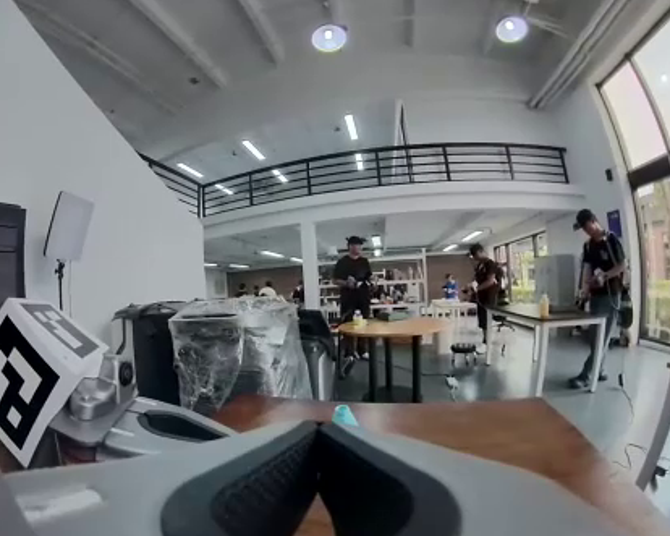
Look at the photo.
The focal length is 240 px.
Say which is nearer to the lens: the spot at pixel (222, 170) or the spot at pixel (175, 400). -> the spot at pixel (175, 400)
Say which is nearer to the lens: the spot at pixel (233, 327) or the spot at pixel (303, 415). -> the spot at pixel (303, 415)
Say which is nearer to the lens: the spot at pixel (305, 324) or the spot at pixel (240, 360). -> the spot at pixel (240, 360)
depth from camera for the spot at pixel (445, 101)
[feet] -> about 14.1 feet
